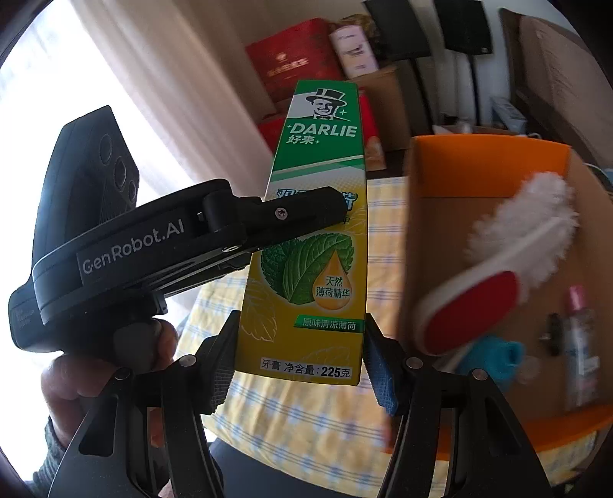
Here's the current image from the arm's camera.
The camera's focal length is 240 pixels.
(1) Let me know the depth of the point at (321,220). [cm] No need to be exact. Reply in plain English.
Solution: Looking through the camera, the point at (321,220) is about 10 centimetres away.
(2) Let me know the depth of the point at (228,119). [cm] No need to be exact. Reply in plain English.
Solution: Looking through the camera, the point at (228,119) is about 46 centimetres away.
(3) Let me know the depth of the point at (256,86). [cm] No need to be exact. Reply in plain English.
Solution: Looking through the camera, the point at (256,86) is about 55 centimetres away.
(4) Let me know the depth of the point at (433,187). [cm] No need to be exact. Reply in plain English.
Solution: Looking through the camera, the point at (433,187) is about 26 centimetres away.
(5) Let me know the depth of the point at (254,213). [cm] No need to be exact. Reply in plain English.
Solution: Looking through the camera, the point at (254,213) is about 9 centimetres away.
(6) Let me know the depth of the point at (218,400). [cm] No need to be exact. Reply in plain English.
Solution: Looking through the camera, the point at (218,400) is about 7 centimetres away.
